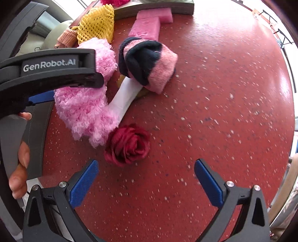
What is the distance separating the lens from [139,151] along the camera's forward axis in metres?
0.123

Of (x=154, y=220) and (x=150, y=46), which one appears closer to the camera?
(x=150, y=46)

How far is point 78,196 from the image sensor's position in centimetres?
6.3

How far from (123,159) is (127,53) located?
113 millimetres

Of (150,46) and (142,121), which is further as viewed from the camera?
(142,121)

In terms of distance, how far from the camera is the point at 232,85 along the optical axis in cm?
12.5

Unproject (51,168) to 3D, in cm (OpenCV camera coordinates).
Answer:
(-22.9, 9.9, 19.4)

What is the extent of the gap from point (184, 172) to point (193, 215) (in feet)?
0.269

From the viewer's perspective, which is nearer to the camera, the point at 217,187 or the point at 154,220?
the point at 217,187

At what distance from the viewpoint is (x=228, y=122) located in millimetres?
125

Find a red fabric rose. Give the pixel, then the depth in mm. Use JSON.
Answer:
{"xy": [129, 145], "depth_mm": 115}

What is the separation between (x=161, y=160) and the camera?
143 mm

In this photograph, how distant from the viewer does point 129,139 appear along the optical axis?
0.115 metres

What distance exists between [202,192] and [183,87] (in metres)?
0.148

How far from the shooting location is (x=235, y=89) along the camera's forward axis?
124mm

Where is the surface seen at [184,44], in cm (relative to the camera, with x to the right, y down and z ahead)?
(6.2, -13.5, 14.3)

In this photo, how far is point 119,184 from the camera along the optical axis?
0.154 m

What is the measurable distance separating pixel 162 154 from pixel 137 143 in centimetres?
4.1
